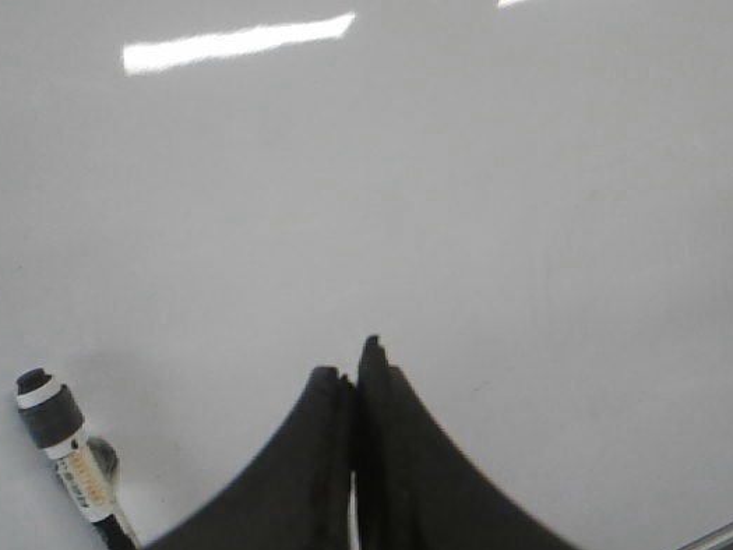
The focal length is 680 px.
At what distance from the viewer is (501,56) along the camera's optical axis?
397mm

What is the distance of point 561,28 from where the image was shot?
0.406 metres

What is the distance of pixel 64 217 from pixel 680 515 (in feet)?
1.630

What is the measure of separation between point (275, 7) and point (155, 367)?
0.197m

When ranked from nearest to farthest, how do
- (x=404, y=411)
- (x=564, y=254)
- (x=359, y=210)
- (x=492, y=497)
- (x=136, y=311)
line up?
1. (x=492, y=497)
2. (x=404, y=411)
3. (x=136, y=311)
4. (x=359, y=210)
5. (x=564, y=254)

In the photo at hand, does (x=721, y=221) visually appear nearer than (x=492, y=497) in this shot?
No

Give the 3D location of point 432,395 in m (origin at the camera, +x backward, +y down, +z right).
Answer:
(-0.435, 0.076, 0.041)

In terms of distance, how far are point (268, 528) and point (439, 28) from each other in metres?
0.352

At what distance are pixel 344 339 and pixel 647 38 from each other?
26.6cm

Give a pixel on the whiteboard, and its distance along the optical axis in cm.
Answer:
(471, 165), 40.6 cm

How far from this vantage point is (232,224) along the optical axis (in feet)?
1.188

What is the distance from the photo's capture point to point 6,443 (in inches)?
13.64

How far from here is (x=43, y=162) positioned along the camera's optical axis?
1.057 feet

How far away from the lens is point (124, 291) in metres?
0.350

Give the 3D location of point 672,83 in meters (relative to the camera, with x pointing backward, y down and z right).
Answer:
(-0.444, -0.124, 0.197)

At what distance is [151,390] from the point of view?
36.7cm

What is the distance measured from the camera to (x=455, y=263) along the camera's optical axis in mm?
417

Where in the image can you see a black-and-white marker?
(70,459)

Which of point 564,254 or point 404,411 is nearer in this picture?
point 404,411
